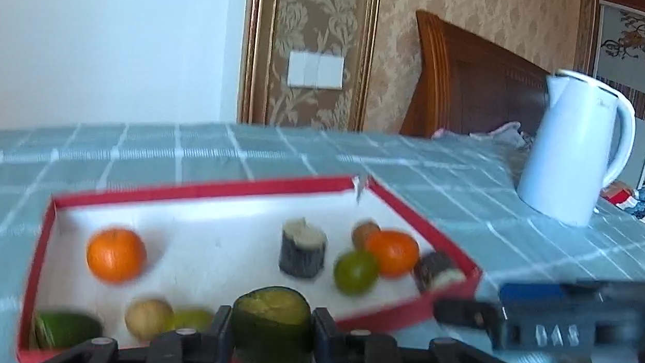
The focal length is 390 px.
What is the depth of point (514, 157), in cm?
81.5
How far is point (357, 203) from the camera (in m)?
0.42
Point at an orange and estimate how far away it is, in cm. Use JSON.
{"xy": [117, 256], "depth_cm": 24.3}
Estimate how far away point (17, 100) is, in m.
0.69
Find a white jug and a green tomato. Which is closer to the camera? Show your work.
White jug: pixel (565, 174), depth ≈ 46.2 cm
Green tomato: pixel (356, 268), depth ≈ 26.9 cm
Compare the depths: 26.9 < 46.2
Closer to the camera: green tomato
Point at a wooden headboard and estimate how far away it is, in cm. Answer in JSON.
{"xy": [473, 85], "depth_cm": 123.9}
